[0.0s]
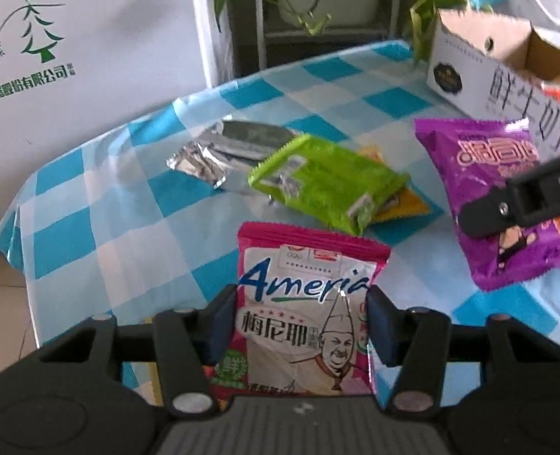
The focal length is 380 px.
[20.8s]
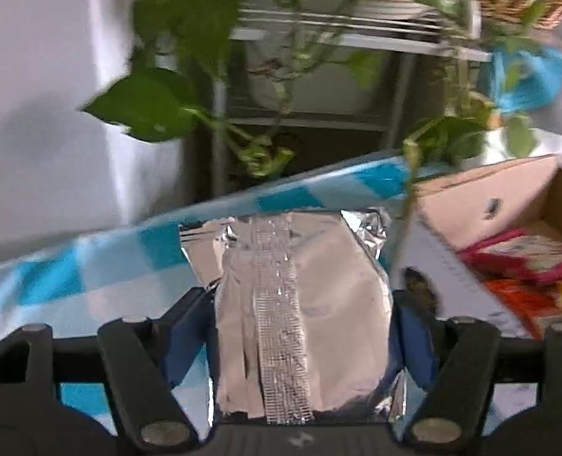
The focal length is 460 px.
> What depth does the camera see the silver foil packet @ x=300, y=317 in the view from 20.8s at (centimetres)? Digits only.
12.2
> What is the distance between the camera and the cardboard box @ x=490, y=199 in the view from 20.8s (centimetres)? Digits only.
32.7
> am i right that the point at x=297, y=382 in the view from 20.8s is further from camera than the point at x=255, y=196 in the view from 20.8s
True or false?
false
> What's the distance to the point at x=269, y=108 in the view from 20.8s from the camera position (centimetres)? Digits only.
63.9
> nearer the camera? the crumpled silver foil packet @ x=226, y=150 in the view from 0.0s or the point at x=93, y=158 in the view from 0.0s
crumpled silver foil packet @ x=226, y=150 in the view from 0.0s
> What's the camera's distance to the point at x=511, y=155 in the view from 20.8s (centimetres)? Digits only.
47.8
